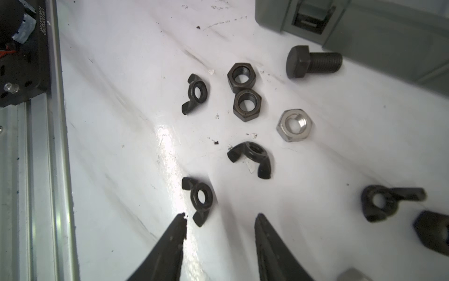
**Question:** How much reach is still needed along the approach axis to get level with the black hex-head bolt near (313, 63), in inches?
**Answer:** about 3 in

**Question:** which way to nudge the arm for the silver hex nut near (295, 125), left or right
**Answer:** right

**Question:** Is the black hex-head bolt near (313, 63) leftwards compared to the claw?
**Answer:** no

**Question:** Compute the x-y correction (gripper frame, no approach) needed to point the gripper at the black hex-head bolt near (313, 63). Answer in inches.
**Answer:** 3 in right; 3 in up

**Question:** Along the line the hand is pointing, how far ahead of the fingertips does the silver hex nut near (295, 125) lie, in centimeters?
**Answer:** about 6 cm

